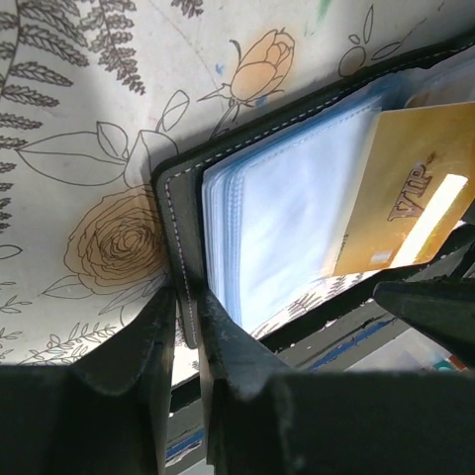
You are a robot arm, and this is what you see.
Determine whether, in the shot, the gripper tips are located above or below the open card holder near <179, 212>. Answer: Below
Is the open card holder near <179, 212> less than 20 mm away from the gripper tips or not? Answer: No
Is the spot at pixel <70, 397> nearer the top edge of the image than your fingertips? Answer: No
